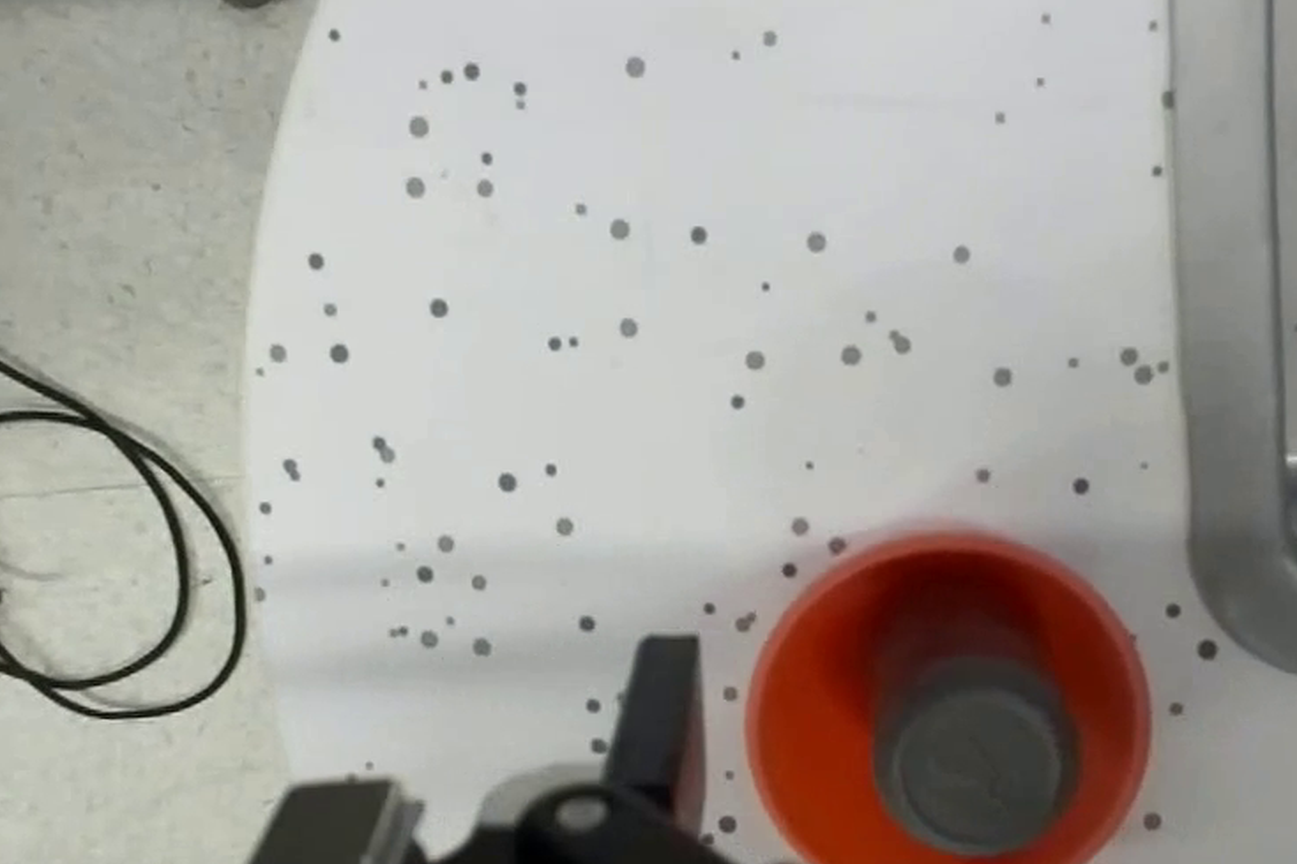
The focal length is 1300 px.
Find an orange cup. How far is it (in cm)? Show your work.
Position in the image: (808, 760)
Edges: (785, 615), (1114, 835)
Apparent span = sqrt((1114 - 785)^2 + (835 - 615)^2) = 396 px
Physical span ≈ 5.8 cm
Depth = focal length * physical span / apparent span = 1300 * 5.8 / 396 = 19.0 cm
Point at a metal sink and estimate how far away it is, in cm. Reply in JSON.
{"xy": [1228, 426], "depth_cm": 21.3}
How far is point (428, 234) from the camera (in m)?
0.216
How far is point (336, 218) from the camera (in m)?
0.216
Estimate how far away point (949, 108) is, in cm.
20.7
